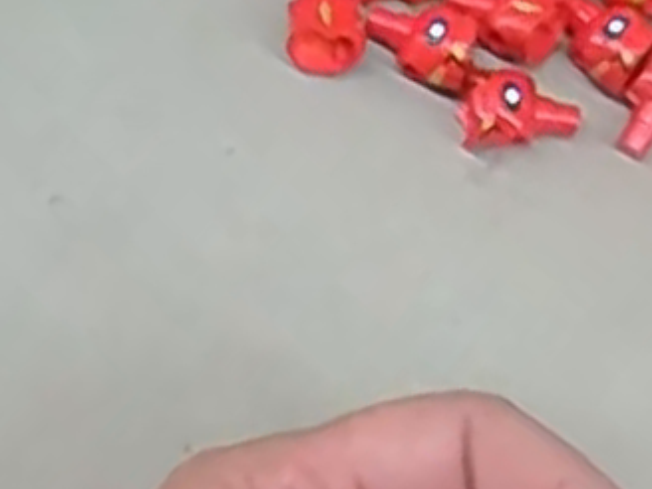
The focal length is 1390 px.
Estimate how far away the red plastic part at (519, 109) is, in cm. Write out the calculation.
Opposite edges: (460, 125), (580, 109)
True size ≈ 2.6 cm
Size in pixels = √((580 − 460)² + (125 − 109)²) = 121 px
Depth = focal length × true size / size in pixels = 1390 × 2.6 / 121 = 29.9 cm
